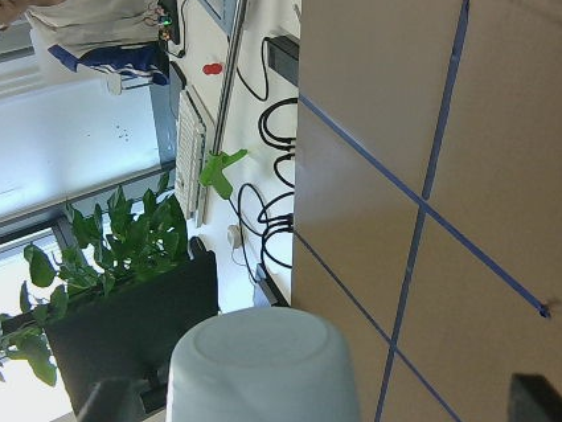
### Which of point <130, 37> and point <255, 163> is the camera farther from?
point <130, 37>

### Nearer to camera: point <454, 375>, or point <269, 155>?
point <454, 375>

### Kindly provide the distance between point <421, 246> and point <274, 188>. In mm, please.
496 mm

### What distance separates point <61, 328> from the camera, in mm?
1019 mm

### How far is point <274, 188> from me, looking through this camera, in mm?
1122 mm

